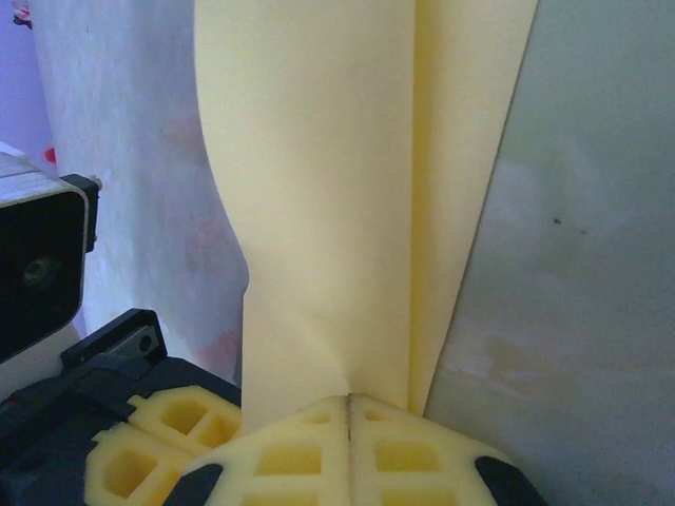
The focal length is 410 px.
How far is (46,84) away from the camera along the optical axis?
454 mm

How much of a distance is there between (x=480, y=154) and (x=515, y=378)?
3.6 centimetres

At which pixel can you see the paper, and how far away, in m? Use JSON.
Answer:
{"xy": [338, 190], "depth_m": 0.084}

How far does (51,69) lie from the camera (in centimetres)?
41.1

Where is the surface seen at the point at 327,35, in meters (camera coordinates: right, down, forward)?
(-0.002, -0.042, 0.078)

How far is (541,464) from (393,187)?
0.051 meters

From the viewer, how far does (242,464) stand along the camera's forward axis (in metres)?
0.064

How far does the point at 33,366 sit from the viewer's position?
12.1 centimetres

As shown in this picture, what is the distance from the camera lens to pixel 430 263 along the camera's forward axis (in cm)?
7.3

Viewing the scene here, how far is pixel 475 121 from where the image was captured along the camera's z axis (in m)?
0.063

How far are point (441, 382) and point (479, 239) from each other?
2.9 cm

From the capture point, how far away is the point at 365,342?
8.6cm

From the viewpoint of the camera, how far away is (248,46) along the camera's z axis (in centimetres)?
9.7

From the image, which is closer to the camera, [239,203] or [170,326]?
[239,203]

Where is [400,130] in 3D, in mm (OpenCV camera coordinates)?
(10, -21, 71)

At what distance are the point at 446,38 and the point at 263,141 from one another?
0.052 m

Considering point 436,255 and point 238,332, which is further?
point 238,332

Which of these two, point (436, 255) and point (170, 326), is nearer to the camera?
point (436, 255)
